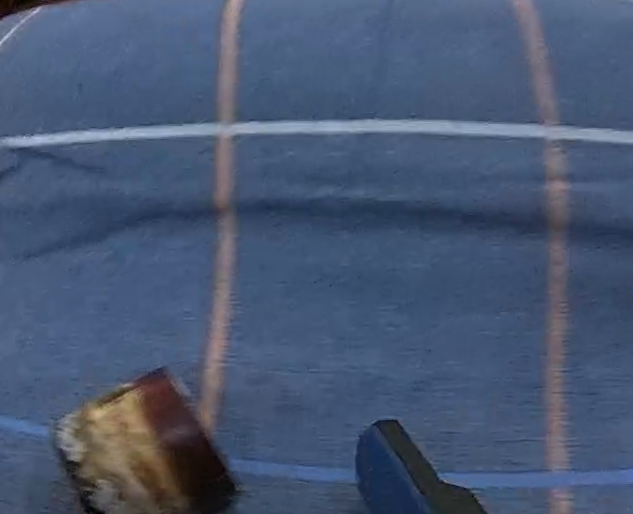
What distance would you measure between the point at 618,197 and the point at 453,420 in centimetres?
7.4

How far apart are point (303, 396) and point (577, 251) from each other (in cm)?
8.2

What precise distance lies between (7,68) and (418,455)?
173mm

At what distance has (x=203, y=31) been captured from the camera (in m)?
0.163

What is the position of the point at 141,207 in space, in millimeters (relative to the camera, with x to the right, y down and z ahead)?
(-49, -14, 159)

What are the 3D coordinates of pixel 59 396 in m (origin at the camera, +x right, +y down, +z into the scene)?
(-0.067, 0.038, 0.140)

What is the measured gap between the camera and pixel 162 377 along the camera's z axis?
4.53 inches

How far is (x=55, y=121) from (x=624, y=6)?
18.7 cm

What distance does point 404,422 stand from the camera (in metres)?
0.136

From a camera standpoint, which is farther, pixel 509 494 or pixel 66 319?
pixel 66 319

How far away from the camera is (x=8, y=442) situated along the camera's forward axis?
13.1 centimetres

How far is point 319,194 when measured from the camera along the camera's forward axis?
15.3 centimetres

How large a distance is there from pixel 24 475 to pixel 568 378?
0.467 ft

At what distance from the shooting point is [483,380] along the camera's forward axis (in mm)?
141

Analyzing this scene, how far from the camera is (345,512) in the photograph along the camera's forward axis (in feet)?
0.405

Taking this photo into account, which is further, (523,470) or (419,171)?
(419,171)

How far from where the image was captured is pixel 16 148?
165 millimetres

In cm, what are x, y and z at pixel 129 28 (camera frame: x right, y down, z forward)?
(-5.6, -7.4, 16.8)

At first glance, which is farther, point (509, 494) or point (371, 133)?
point (371, 133)

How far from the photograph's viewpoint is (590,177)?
0.144 m
